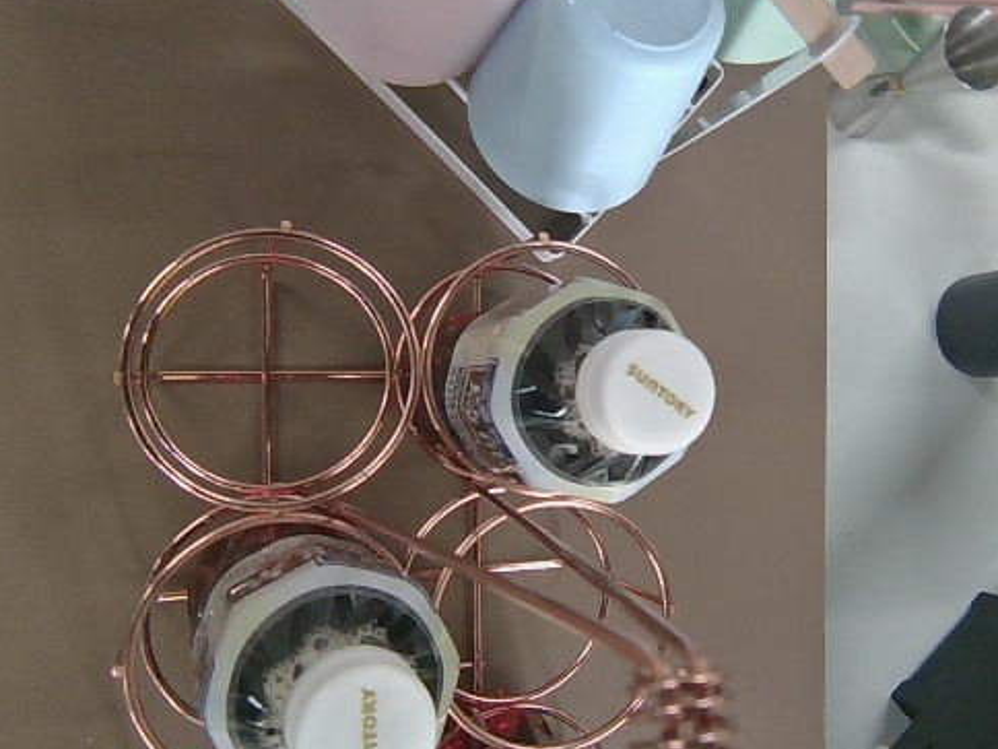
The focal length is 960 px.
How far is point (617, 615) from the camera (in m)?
0.455
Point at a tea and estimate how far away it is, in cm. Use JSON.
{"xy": [646, 391], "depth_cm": 23.3}
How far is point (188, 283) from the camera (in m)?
0.341
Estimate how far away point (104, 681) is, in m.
0.376
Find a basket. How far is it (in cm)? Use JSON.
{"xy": [264, 370], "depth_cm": 40.1}
